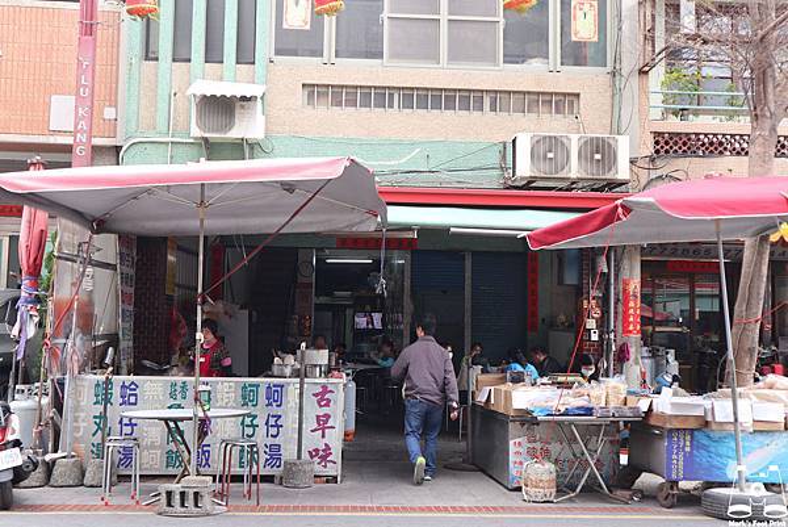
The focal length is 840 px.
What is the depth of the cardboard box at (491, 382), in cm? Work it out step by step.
Edge pixels: (474, 383), (506, 375)
Actual size ≈ 40.0 cm
Size in pixels = √((506 - 474)² + (383 - 375)²) = 33 px
Distance = focal length × actual size / size in pixels = 840 × 40.0 / 33 = 1018.2 cm
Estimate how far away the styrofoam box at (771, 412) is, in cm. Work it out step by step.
Edge pixels: (751, 411), (786, 413)
Actual size ≈ 34.2 cm
Size in pixels = √((786 - 751)² + (413 - 411)²) = 35 px
Distance = focal length × actual size / size in pixels = 840 × 34.2 / 35 = 820.8 cm
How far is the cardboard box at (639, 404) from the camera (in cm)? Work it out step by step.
Edge pixels: (625, 403), (651, 404)
Actual size ≈ 26.7 cm
Size in pixels = √((651 - 625)² + (404 - 403)²) = 26 px
Distance = focal length × actual size / size in pixels = 840 × 26.7 / 26 = 862.6 cm
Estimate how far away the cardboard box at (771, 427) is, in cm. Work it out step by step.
Edge pixels: (752, 426), (785, 426)
Actual size ≈ 33.0 cm
Size in pixels = 785 - 752 = 33 px
Distance = focal length × actual size / size in pixels = 840 × 33.0 / 33 = 840.0 cm
